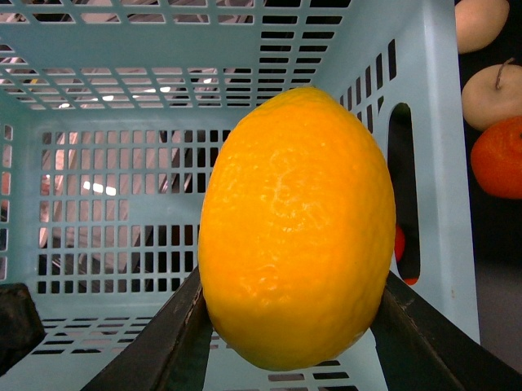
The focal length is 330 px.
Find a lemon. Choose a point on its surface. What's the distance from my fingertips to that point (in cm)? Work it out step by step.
Where the fingertips would meet: pixel (286, 272), depth ~ 10.0 cm
Lemon: pixel (298, 229), depth ~ 6.9 cm
Ahead = object depth - fingertip depth = 6.9 - 10.0 = -3.1 cm
Right of the fingertips ~ 0.0 cm
Down from the fingertips ~ -1.6 cm
Straight-line distance = sqrt(ahead**2 + right**2 + down**2) = sqrt((-3.1)**2 + 0.0**2 + (-1.6)**2) = 3.5 cm
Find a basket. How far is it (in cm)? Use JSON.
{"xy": [424, 163], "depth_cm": 17.6}
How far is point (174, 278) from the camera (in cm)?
33.6
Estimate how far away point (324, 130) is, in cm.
7.6
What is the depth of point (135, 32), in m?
0.230
